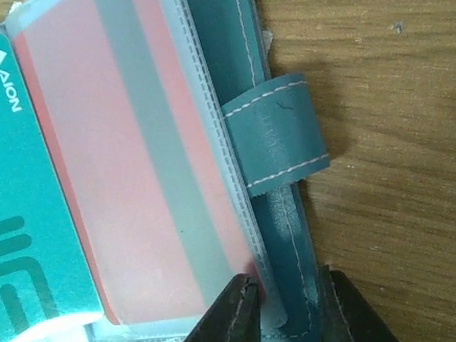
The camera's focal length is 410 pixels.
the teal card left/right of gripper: Left.
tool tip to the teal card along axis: 13 mm.
